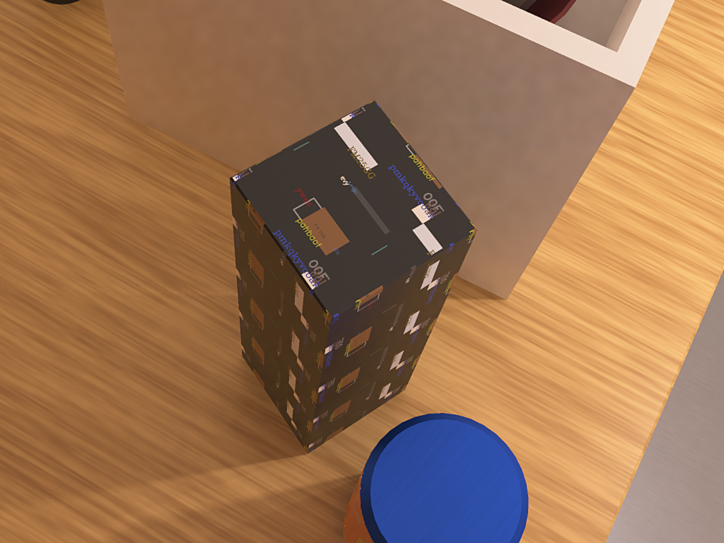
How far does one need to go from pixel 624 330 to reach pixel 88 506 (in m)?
0.320

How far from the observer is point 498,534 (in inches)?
16.09

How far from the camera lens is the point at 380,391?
504 millimetres

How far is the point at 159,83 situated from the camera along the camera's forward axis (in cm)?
54.8

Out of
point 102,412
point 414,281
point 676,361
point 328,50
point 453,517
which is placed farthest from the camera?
point 676,361

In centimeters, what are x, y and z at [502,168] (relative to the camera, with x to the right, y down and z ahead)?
(6.7, -4.9, 46.1)

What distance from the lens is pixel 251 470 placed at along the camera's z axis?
52.0 cm

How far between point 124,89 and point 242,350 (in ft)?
0.575

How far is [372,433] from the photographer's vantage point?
0.534 m

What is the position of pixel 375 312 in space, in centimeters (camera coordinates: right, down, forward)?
(0.5, 1.6, 36.6)

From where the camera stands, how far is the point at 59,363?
53.4cm

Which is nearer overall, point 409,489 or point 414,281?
point 414,281

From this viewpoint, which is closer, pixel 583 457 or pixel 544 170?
pixel 544 170

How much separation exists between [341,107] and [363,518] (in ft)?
0.660

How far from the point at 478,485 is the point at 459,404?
13.0 cm

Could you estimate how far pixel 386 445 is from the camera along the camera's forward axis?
1.378 feet

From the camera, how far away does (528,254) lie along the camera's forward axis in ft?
1.700
